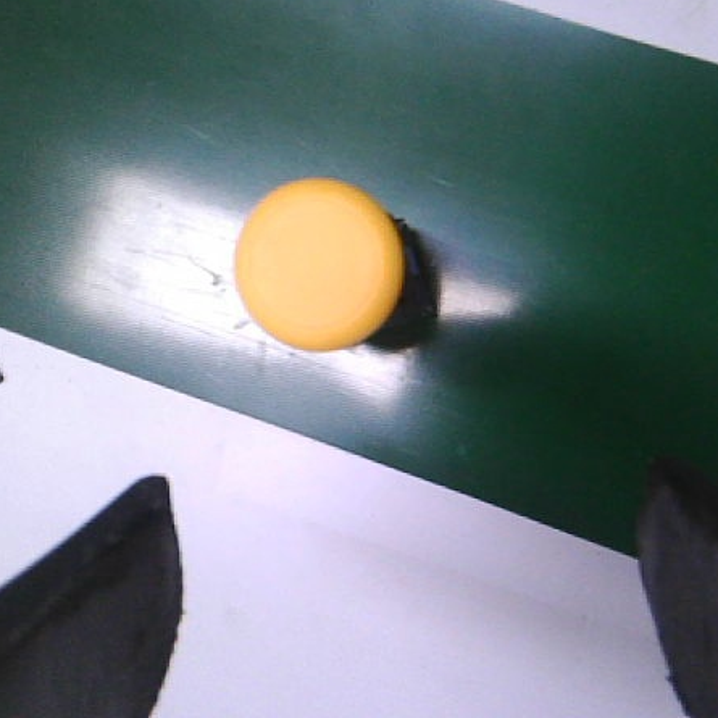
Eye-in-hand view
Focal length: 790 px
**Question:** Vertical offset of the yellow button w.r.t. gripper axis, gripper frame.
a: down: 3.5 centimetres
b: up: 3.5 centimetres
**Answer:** b

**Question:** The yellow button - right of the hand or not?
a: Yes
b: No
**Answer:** b

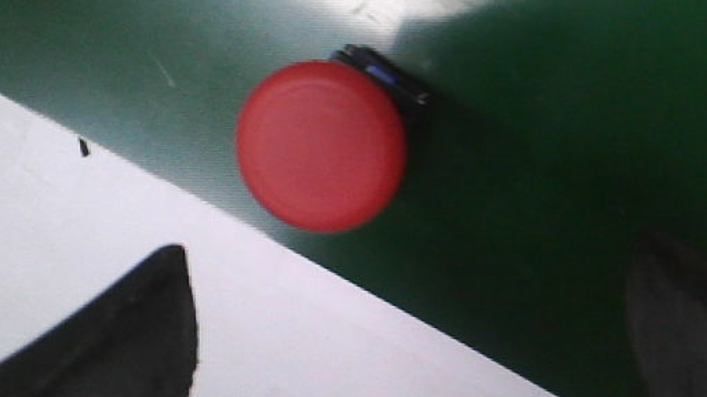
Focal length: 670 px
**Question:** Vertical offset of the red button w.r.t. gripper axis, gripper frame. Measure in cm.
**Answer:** Up: 1.2 centimetres

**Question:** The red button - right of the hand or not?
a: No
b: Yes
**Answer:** a

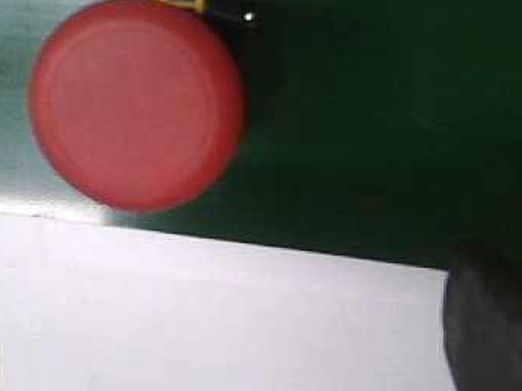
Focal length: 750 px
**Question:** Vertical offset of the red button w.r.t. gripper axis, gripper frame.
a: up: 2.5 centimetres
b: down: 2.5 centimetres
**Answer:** a

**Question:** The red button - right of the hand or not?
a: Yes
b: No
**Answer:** b

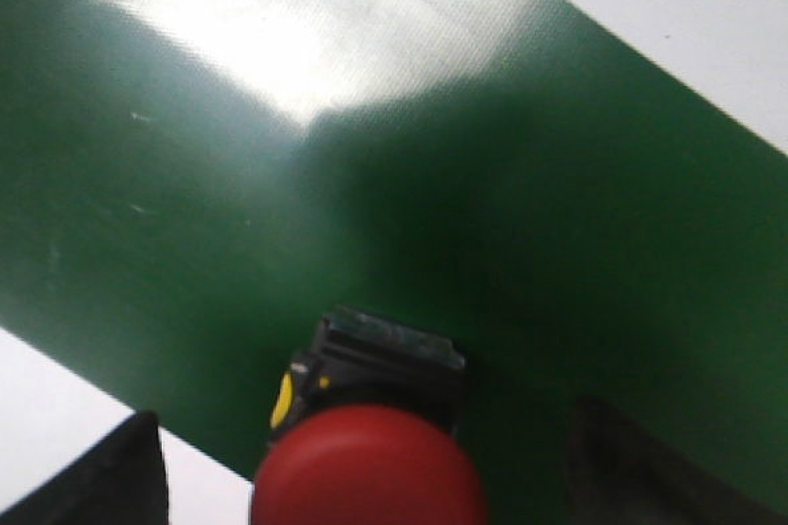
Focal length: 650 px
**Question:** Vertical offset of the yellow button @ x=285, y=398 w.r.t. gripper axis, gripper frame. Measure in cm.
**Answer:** Up: 0.5 centimetres

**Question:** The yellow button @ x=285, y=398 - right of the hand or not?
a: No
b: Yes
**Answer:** a

